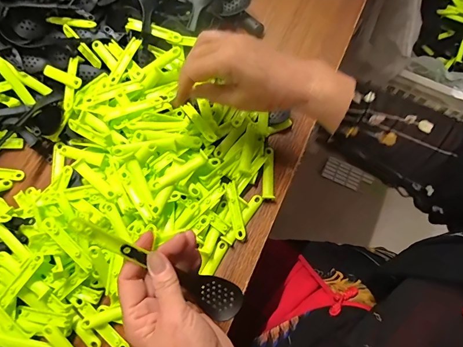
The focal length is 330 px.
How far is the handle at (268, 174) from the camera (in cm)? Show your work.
Edges: (267, 147), (268, 200)
Real span parallel to the image plane: about 7.0 cm
Apparent span = sqrt((268 - 267)^2 + (200 - 147)^2) = 53 px
Distance from the camera = focal length * real span / apparent span = 330 * 7.0 / 53 = 43.6 cm
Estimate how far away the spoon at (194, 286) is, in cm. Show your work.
Edges: (77, 217), (234, 317)
Real span parallel to the image plane: about 16.9 cm
Apparent span = sqrt((234 - 77)^2 + (317 - 217)^2) = 186 px
Distance from the camera = focal length * real span / apparent span = 330 * 16.9 / 186 = 30.0 cm
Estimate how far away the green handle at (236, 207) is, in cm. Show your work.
Edges: (228, 182), (242, 241)
Real span parallel to the image plane: about 7.8 cm
Apparent span = sqrt((242 - 228)^2 + (241 - 182)^2) = 61 px
Distance from the camera = focal length * real span / apparent span = 330 * 7.8 / 61 = 42.2 cm
